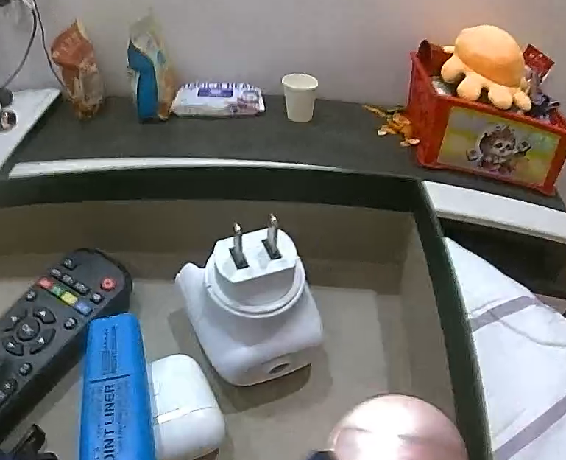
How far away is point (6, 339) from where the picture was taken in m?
0.170

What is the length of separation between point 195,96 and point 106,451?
943 mm

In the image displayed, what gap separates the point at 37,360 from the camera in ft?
0.544

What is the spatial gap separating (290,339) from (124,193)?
0.104 meters

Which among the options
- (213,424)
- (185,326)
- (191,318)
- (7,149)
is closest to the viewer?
(213,424)

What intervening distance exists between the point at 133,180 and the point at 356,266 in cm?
11.4

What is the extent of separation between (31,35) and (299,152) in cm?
70.2

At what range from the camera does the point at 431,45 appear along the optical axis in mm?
869

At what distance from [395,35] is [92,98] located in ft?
2.301

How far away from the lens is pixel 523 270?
86.4cm

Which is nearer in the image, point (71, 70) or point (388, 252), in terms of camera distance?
point (388, 252)

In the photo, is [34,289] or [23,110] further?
[23,110]

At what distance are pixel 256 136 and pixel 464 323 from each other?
31.75 inches

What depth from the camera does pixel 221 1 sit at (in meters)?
0.912

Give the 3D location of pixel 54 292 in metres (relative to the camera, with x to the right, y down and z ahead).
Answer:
(-0.105, 0.027, 0.191)

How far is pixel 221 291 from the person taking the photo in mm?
162

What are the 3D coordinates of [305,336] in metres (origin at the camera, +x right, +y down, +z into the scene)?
(0.009, 0.040, 0.169)

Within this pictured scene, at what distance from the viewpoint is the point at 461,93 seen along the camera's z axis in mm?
794

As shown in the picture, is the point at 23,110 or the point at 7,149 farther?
the point at 23,110

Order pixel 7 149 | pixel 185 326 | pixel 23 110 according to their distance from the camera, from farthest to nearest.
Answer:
pixel 23 110
pixel 7 149
pixel 185 326

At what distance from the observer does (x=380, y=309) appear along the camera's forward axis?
0.217m

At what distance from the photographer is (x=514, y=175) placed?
87.0cm

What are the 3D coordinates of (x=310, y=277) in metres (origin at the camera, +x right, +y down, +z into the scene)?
(0.013, 0.023, 0.224)
